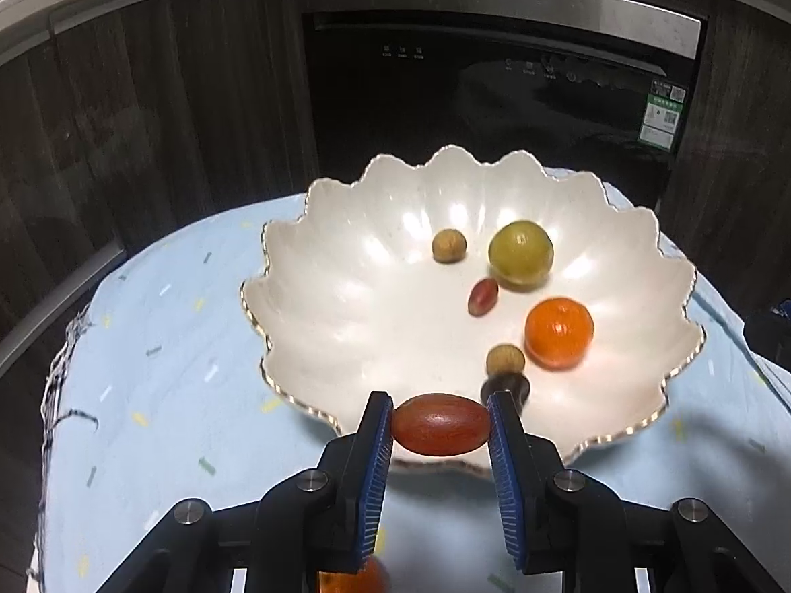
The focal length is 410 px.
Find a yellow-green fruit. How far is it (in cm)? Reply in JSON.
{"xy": [520, 249], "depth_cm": 28.4}
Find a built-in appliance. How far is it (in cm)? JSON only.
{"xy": [577, 79], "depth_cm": 43.4}
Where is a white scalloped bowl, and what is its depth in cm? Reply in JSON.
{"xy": [352, 306], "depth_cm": 29.3}
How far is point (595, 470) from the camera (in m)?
0.210
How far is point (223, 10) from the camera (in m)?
0.450
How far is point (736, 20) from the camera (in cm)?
28.3
